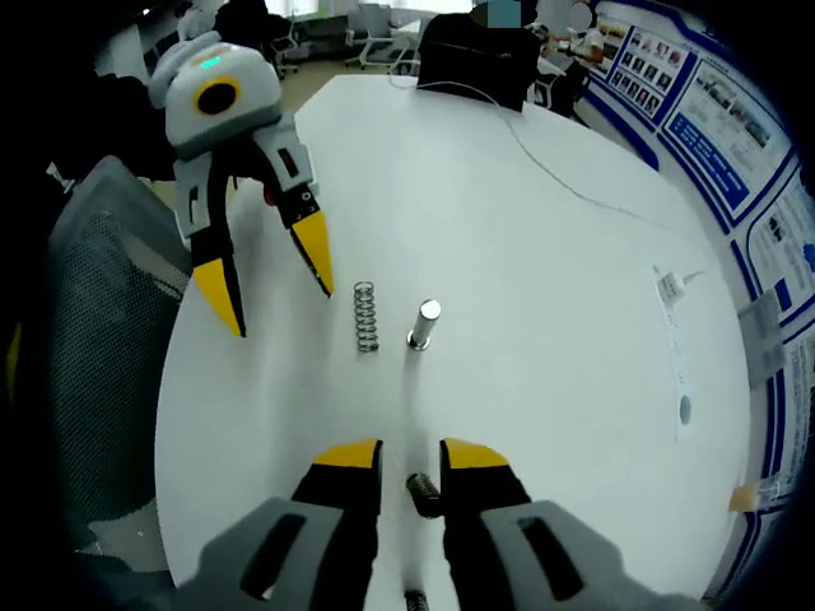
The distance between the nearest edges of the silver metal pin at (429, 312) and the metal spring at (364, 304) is 2.2 centimeters.
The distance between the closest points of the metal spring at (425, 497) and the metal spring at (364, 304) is 9.2 centimeters.
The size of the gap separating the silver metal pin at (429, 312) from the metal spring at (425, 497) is 8.8 centimeters.
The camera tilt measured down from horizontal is 65 deg.
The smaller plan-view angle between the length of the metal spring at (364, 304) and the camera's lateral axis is 84 deg.
